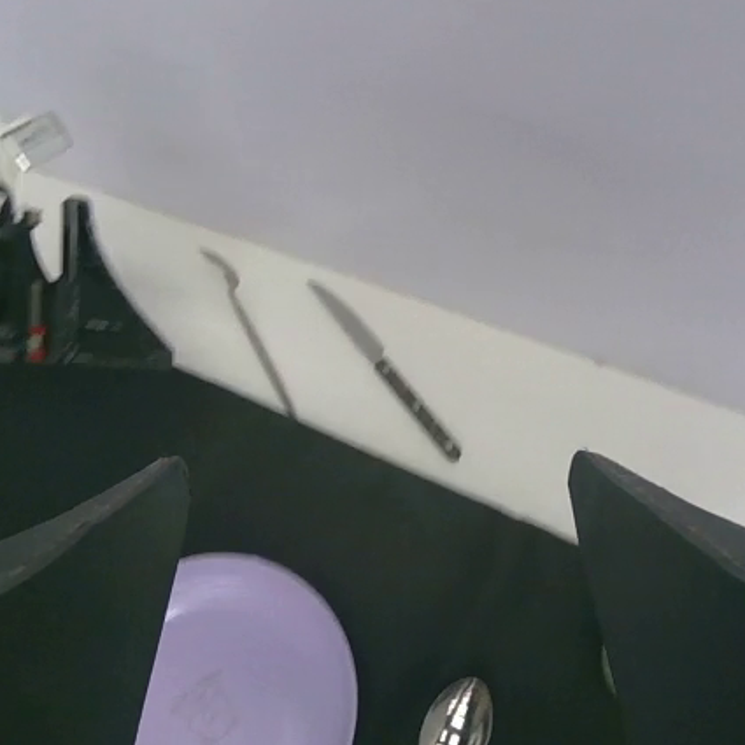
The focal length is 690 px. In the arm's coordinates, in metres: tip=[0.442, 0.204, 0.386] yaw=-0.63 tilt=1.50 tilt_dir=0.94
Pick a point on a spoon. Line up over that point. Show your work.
Spoon: pixel (454, 738)
Spot straight below the gripper: (387, 737)
Offset right in the image ≈ 0.042 m
Offset up in the image ≈ -0.004 m
Image right, in the arm's axes = (cos(yaw), sin(yaw)) = (cos(-0.63), sin(-0.63)) = (0.808, -0.589)
Image up, in the arm's axes = (-sin(yaw), cos(yaw)) = (0.589, 0.808)
Move = offset right * image right + offset up * image up = 0.042 * (0.808, -0.589) + (-0.004) * (0.589, 0.808) = (0.032, -0.028) m
Goal = tip + move = (0.442, 0.204) + (0.032, -0.028) = (0.474, 0.176) m
Length of the move = sqrt(0.032^2 + (-0.028)^2) = 0.043 m
Lined up before moving (within 0.02 m)? 0.043 >= 0.02, so no
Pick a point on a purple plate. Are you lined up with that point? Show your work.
Purple plate: pixel (251, 703)
Spot straight below the gripper: (387, 737)
Offset right in the image ≈ -0.090 m
Offset up in the image ≈ 0.020 m
Image right, in the arm's axes = (cos(yaw), sin(yaw)) = (cos(-0.63), sin(-0.63)) = (0.808, -0.589)
Image up, in the arm's axes = (-sin(yaw), cos(yaw)) = (0.589, 0.808)
Move = offset right * image right + offset up * image up = -0.090 * (0.808, -0.589) + 0.020 * (0.589, 0.808) = (-0.061, 0.069) m
Goal = tip + move = (0.442, 0.204) + (-0.061, 0.069) = (0.381, 0.273) m
Length of the move = sqrt((-0.061)^2 + 0.069^2) = 0.092 m
Lined up (within 0.02 m)? 0.092 >= 0.02, so no
